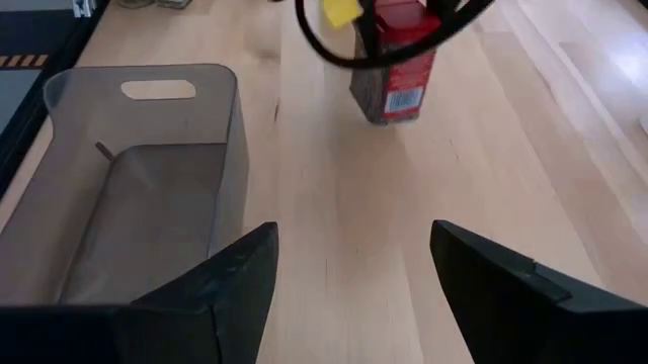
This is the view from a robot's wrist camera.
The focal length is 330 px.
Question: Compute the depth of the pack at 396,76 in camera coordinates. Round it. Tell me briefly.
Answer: Approximately 9 in.

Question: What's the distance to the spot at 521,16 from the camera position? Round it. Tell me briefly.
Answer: I'd say 17 in.

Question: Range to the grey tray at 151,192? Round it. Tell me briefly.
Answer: Looks like 11 in.

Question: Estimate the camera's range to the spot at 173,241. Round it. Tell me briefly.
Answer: It's roughly 10 in from the lens.

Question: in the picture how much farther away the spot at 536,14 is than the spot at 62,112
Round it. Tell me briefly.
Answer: Around 7 in, I think.

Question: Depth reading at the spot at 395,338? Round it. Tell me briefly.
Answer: That's 9 in.

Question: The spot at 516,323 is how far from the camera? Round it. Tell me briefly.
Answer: Looks like 3 in.

